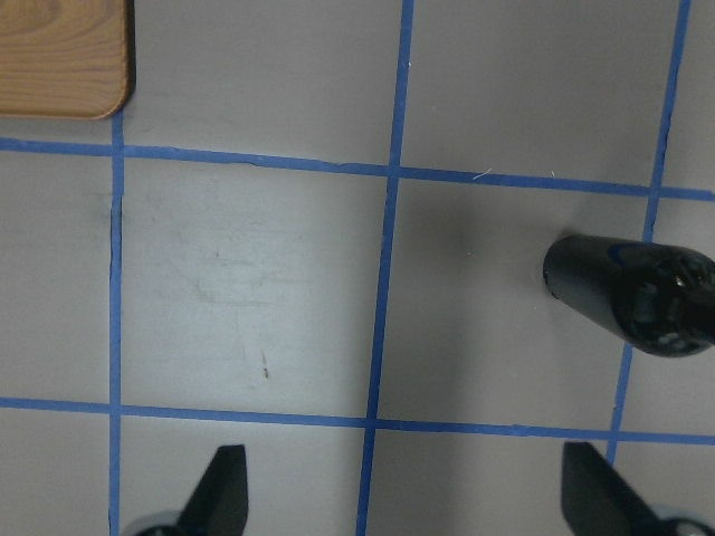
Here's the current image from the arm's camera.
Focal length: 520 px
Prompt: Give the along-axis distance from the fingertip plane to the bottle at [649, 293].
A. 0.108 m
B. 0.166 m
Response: B

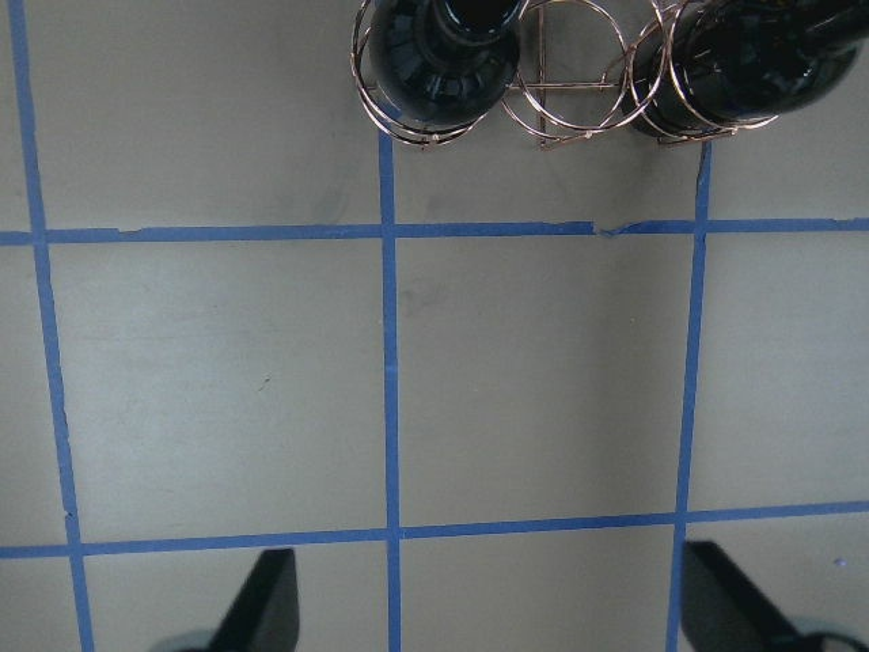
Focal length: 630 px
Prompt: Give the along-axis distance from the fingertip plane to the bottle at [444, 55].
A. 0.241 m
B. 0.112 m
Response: B

